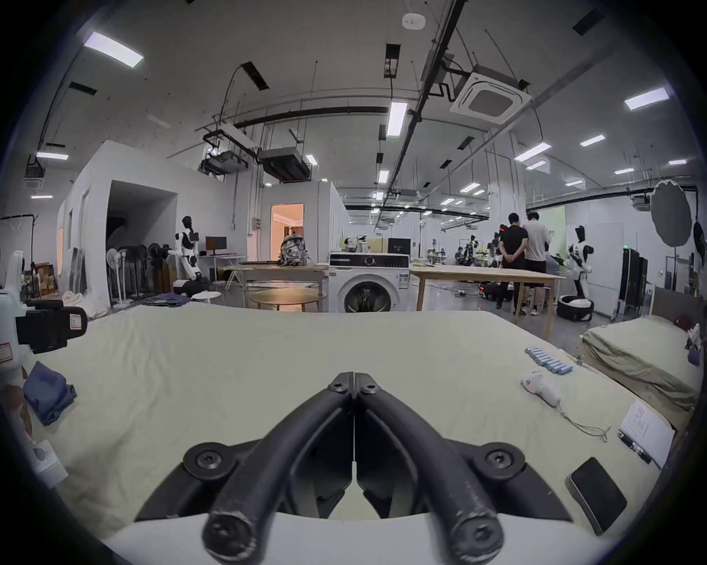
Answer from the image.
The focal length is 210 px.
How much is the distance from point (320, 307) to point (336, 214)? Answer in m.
6.20 meters.
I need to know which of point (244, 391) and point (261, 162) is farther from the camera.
Point (261, 162).
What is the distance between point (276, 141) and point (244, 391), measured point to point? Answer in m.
8.19 meters.
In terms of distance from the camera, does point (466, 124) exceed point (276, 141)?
Nope.
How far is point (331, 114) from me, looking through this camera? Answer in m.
5.06 meters.
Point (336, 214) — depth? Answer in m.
7.39 meters.
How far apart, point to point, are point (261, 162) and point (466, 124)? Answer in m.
6.40 meters.
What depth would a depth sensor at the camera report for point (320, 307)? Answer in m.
1.83 meters.
